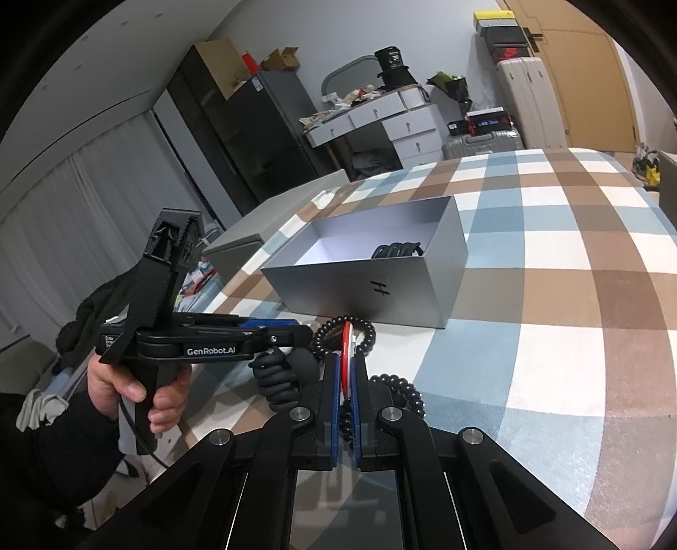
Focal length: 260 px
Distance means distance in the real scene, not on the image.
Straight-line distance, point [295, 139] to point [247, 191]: 1.00 m.
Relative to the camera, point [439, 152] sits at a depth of 1.44 m.
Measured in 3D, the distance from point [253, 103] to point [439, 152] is 1.53 m.
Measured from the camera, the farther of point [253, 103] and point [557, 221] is point [253, 103].
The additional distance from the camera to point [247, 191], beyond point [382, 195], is 2.03 m.
